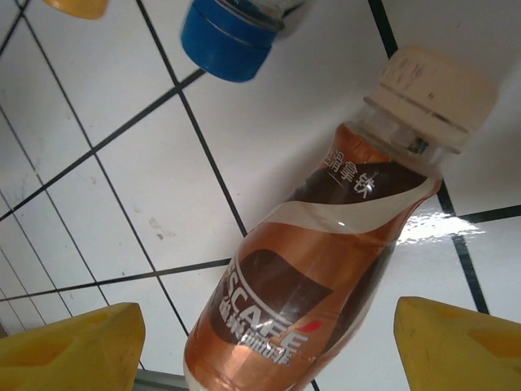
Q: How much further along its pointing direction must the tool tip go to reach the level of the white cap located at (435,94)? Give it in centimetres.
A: 2.2 centimetres.
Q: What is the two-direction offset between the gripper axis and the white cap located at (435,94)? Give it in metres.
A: 0.045 metres to the right; 0.059 metres up.
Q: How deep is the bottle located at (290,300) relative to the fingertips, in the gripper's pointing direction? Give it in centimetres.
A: 1.3 centimetres.
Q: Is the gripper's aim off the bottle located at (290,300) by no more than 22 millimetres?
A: Yep.
